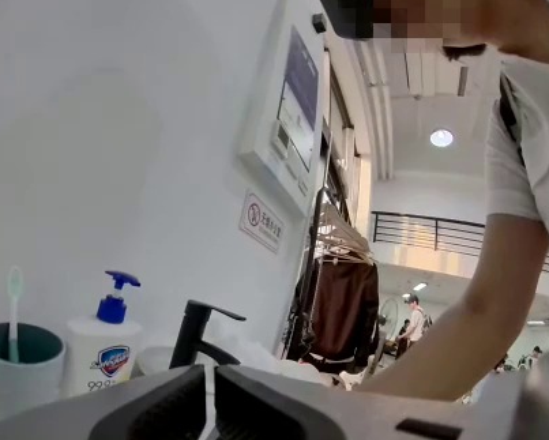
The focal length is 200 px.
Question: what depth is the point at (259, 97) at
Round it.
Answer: roughly 61 centimeters

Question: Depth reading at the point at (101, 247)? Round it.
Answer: roughly 23 centimeters

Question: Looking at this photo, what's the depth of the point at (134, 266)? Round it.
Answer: roughly 28 centimeters

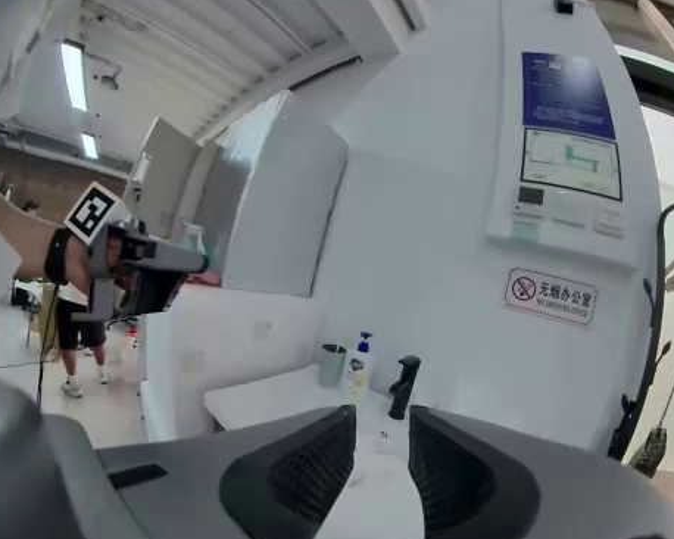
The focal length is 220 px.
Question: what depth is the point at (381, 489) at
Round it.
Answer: roughly 30 centimeters

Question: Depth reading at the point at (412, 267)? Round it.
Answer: roughly 68 centimeters

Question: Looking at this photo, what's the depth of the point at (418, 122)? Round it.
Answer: roughly 77 centimeters

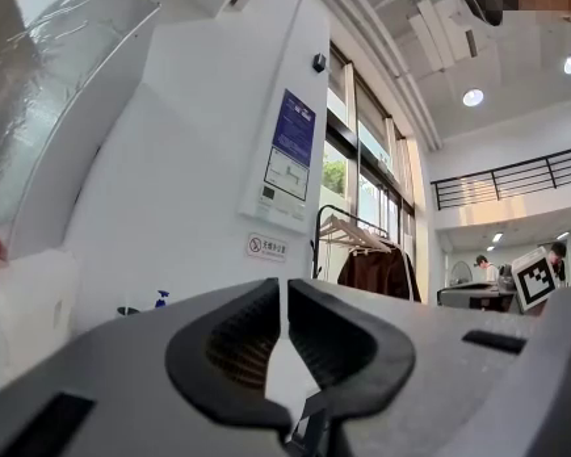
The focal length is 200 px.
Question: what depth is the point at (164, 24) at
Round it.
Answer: roughly 54 centimeters

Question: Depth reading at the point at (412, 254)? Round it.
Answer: roughly 389 centimeters

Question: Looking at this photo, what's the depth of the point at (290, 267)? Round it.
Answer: roughly 108 centimeters

